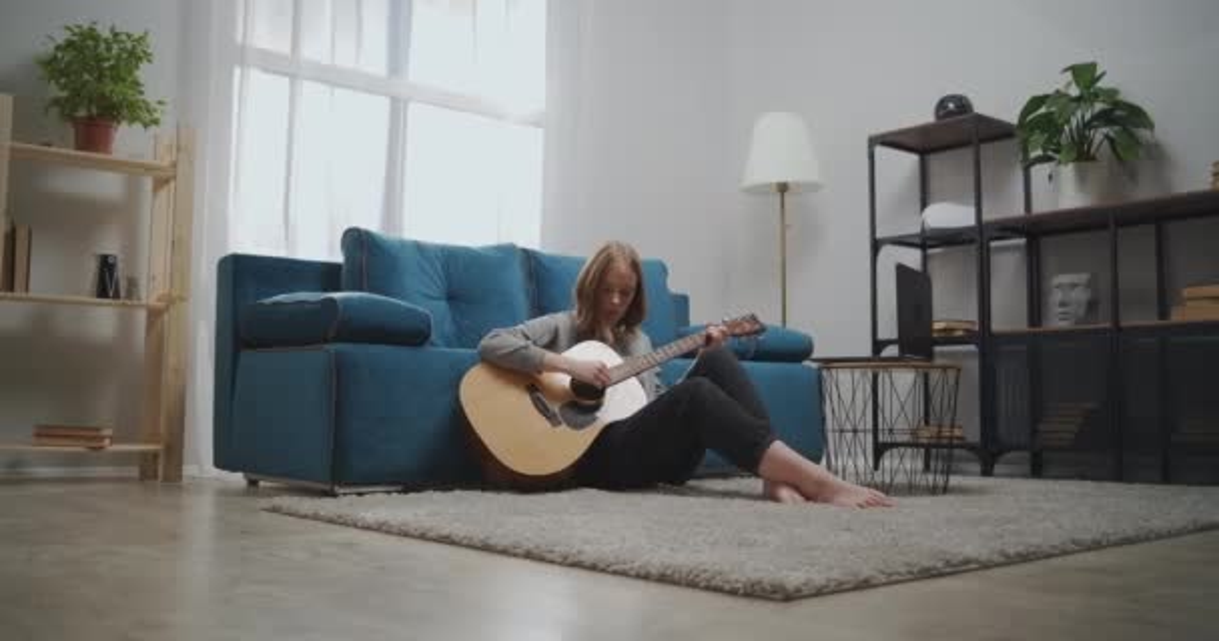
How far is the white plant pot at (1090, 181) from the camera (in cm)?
371.1
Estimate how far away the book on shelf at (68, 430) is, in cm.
315.6
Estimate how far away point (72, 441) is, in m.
3.150
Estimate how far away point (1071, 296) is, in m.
3.756
